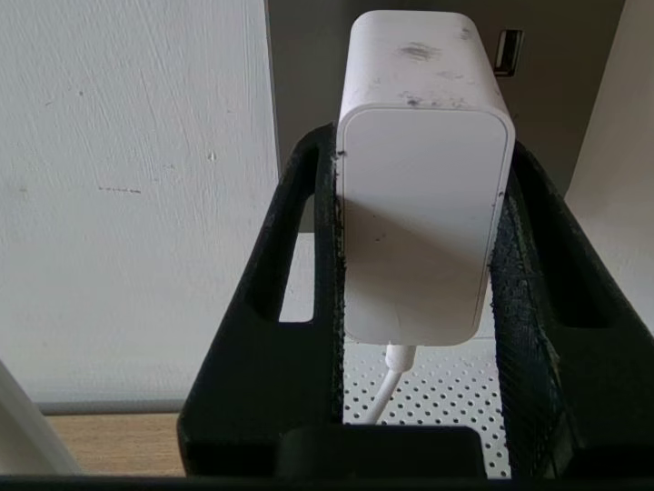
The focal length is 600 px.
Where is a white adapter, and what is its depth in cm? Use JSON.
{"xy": [425, 137], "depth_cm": 9.1}
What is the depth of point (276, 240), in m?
0.09
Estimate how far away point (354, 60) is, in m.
0.11
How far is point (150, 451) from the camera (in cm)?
23.5
